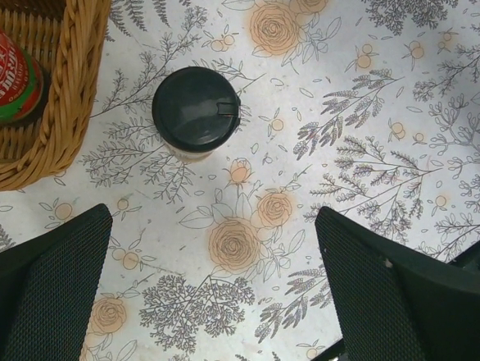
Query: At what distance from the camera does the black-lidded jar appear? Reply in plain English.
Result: About 16.3 cm from the camera.
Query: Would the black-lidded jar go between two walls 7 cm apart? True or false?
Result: true
